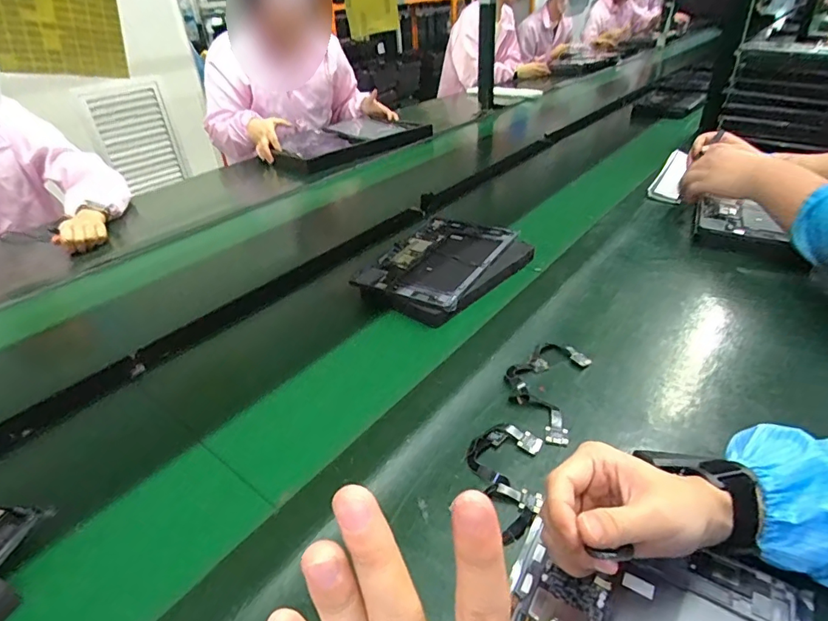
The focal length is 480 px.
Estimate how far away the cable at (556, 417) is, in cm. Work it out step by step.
Edge pixels: (572, 346), (544, 442)
Real size ≈ 11.0 cm
Size in the image = √((572 − 544)² + (442 − 346)²) = 100 px
Depth = focal length × real size / size in the image = 480 × 11.0 / 100 = 52.8 cm
